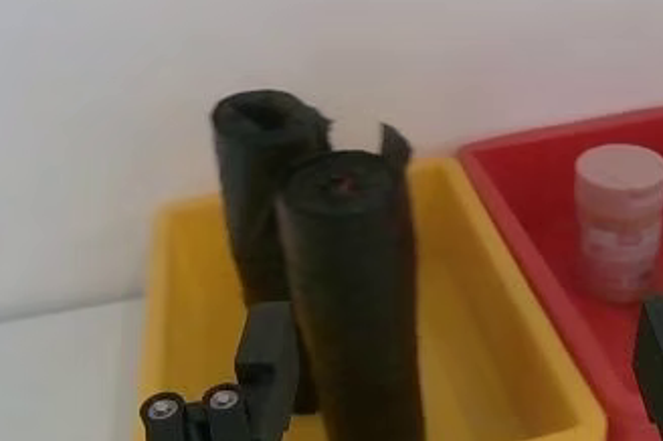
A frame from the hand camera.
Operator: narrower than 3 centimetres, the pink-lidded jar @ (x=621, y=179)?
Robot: No.
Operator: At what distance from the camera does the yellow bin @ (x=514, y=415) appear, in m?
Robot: 0.381 metres.
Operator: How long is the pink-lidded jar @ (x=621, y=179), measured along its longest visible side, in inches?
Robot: 3.6 inches or so.
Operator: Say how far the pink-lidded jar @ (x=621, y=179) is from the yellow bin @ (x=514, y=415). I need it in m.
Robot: About 0.145 metres.
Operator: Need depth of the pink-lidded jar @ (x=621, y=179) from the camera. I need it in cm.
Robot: Looks like 43.6 centimetres.
